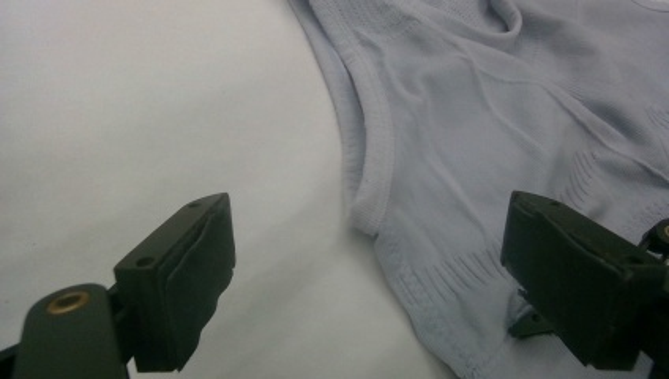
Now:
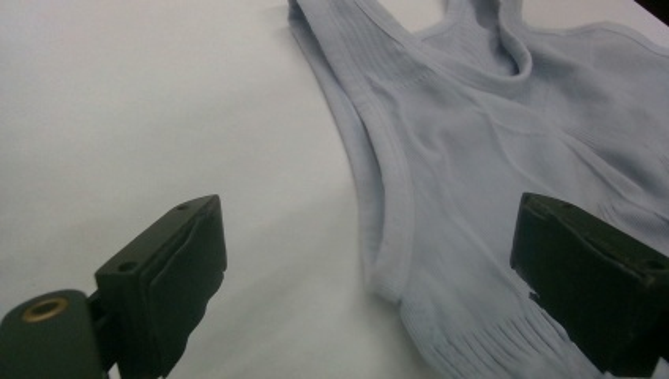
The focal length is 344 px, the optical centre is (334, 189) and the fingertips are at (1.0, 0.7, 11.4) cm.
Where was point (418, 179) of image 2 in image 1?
[399, 122]
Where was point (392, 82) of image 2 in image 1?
[379, 35]
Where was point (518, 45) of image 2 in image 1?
[507, 5]
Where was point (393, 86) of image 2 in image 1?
[381, 38]
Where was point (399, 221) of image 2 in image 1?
[379, 161]
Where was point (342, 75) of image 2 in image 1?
[330, 29]
